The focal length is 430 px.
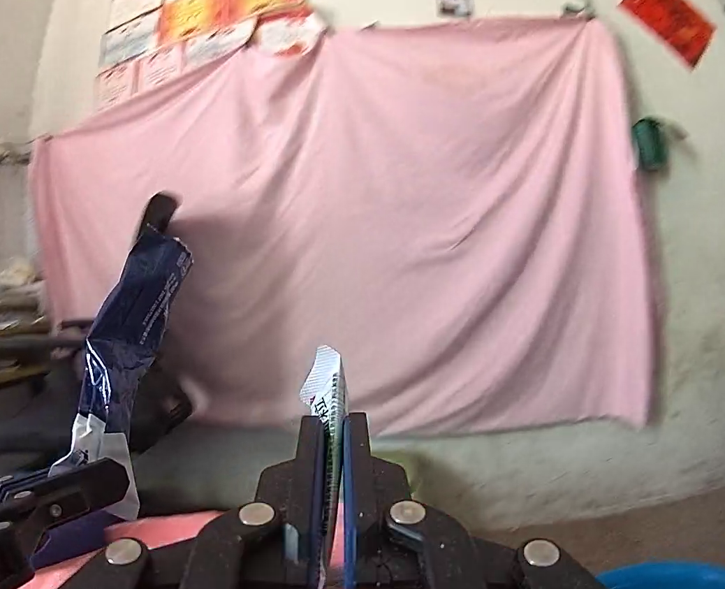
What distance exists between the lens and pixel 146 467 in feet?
3.950

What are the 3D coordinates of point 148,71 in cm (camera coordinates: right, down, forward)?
(-69.6, -76.3, 116.5)

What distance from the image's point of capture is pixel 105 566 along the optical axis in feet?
0.178

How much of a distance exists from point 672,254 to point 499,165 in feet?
1.807

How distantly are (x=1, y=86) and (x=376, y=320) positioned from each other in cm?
172.5

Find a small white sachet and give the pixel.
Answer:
(328,381)

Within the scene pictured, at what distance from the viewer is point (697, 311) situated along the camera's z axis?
36.93 inches

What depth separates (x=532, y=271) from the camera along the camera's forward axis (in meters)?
0.970

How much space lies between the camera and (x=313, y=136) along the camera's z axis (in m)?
1.061

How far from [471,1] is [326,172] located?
69.3 cm

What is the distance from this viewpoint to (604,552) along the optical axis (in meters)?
0.835

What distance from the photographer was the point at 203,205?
3.601 ft

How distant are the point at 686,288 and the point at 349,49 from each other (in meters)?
1.133

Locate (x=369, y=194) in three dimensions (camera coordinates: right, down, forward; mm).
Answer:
(18, -249, 1048)

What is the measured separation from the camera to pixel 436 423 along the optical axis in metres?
1.025

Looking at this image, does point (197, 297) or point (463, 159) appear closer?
point (463, 159)

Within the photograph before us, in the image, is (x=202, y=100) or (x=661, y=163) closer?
(x=661, y=163)
